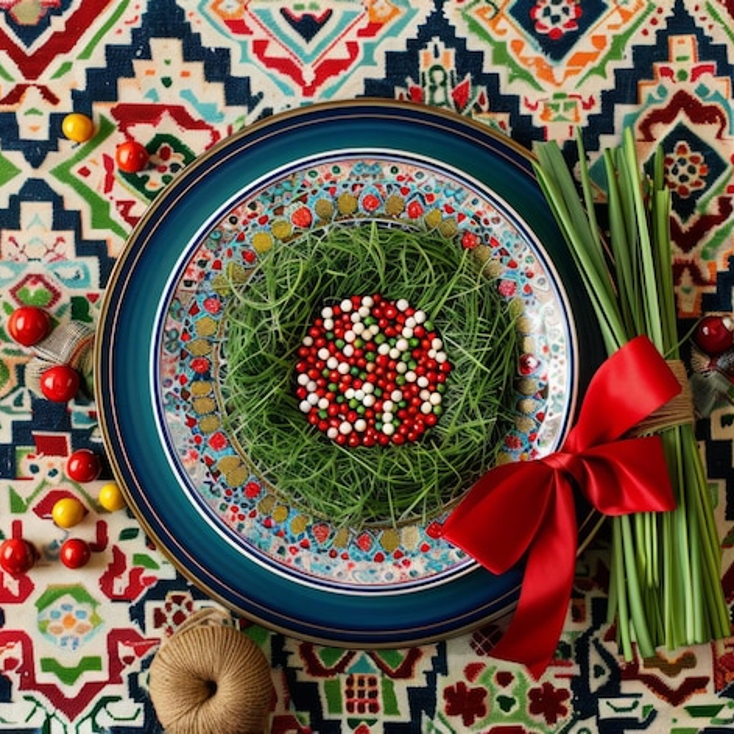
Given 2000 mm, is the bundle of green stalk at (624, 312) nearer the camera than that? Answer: yes
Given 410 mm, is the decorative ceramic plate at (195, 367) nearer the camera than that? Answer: no
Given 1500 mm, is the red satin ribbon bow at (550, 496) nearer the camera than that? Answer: yes
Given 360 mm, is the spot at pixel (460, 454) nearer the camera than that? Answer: no
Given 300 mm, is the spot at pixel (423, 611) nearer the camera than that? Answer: no
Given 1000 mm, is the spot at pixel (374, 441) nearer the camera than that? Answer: yes
